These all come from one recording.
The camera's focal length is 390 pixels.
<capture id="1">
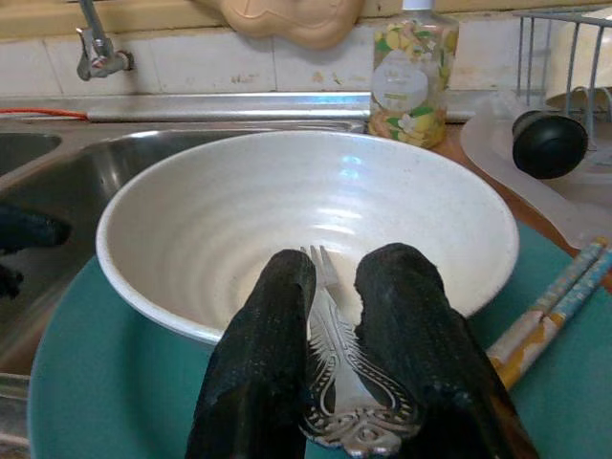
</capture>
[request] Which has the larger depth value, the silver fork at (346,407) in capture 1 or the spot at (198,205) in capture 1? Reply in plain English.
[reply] The spot at (198,205) in capture 1 is the more distant one.
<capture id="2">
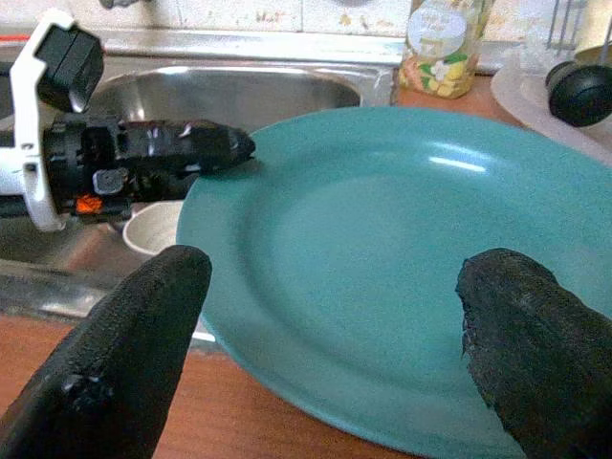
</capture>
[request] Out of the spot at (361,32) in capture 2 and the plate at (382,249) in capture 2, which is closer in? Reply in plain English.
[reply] Pretty sure it's the plate at (382,249) in capture 2.
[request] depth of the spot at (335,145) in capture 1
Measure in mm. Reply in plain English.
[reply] 221 mm from the camera.
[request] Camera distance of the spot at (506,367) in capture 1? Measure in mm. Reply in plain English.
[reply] That's 135 mm.
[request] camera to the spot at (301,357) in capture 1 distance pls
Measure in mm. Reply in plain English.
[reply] It's roughly 65 mm from the lens.
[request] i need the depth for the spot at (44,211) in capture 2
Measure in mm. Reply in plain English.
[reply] It's about 199 mm away.
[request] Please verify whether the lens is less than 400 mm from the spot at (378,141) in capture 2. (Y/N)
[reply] Y
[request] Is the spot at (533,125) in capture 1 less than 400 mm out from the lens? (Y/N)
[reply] Y
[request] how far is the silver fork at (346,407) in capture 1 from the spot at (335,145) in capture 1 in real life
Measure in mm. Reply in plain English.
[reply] Straight line: 175 mm.
